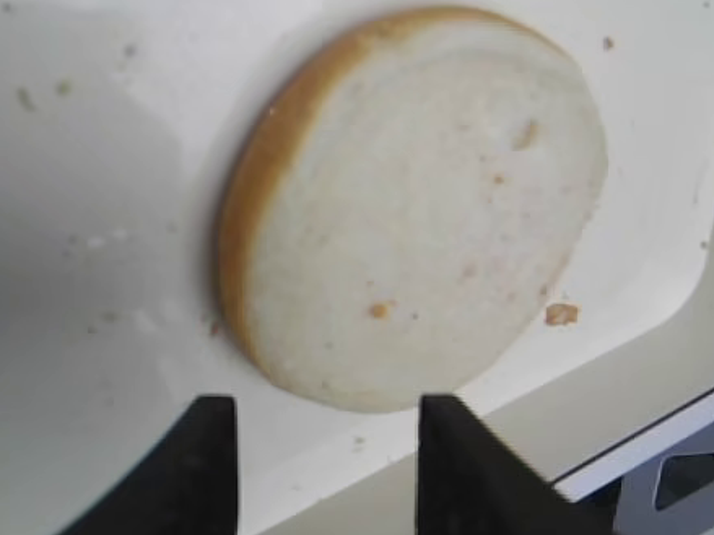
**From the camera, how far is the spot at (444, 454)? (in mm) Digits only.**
99

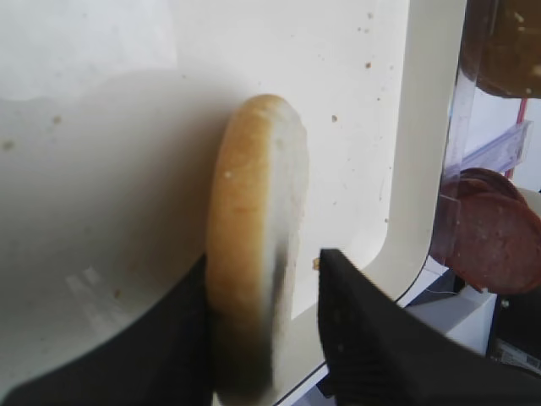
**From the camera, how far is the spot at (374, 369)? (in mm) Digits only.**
66

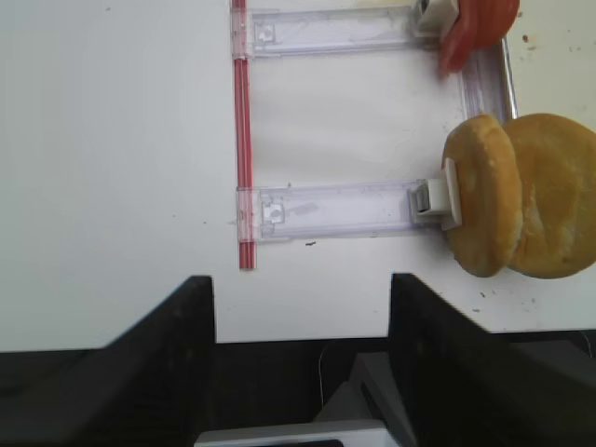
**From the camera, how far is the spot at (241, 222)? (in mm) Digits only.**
318

